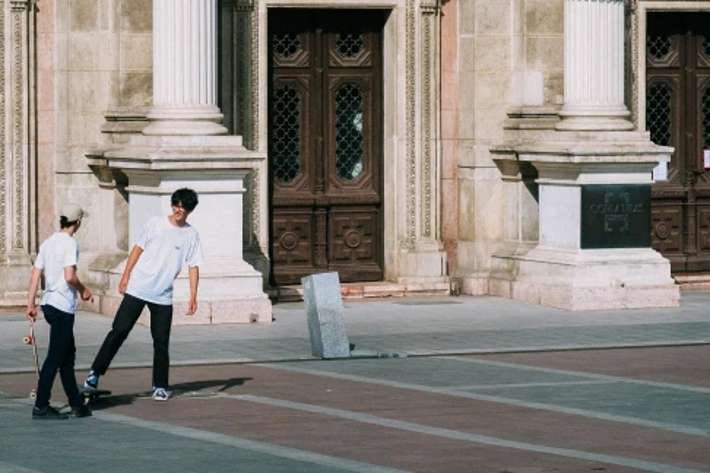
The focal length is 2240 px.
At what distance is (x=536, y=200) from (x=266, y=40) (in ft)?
12.5

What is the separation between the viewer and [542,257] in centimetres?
2652

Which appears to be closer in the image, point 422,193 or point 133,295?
point 133,295

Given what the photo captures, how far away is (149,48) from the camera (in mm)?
25395

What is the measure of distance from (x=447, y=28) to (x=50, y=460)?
46.5 ft

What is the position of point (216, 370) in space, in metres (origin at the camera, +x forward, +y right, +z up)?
(20.25, -1.25, -1.21)

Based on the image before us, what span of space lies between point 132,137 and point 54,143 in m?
1.36

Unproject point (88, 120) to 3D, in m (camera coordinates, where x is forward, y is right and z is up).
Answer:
(25.62, -3.06, 1.33)

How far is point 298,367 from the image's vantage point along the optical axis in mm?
20464

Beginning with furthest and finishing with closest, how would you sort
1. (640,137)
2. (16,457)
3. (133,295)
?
(640,137), (133,295), (16,457)

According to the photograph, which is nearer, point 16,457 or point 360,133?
point 16,457

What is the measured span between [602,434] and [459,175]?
477 inches

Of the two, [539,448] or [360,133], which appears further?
[360,133]

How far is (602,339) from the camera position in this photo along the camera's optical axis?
2288cm

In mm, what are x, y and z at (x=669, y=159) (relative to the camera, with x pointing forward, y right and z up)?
(29051, 4082, 995)

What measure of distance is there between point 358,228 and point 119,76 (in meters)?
3.91

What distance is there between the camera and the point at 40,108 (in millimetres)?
25687

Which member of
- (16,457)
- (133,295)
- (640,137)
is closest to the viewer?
(16,457)

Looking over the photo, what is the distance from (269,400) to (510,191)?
32.7 ft

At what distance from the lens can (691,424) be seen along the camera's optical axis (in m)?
16.5

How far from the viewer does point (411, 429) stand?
53.1 feet

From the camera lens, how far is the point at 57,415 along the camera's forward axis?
16877 millimetres

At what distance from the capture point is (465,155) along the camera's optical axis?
1092 inches
